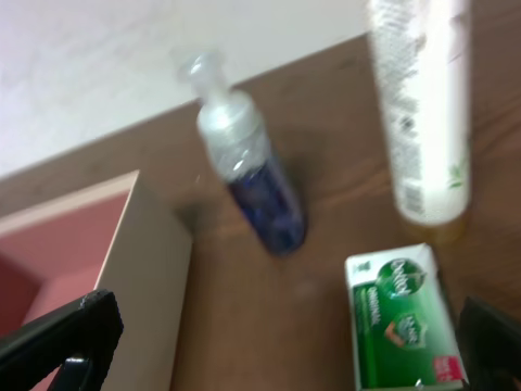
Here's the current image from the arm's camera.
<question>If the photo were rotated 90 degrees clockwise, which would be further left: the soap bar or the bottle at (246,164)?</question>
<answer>the soap bar</answer>
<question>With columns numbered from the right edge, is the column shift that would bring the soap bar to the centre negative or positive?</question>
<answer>positive</answer>
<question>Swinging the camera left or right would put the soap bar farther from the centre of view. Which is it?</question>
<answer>left</answer>
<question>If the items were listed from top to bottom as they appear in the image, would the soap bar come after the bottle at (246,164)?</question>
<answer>yes</answer>
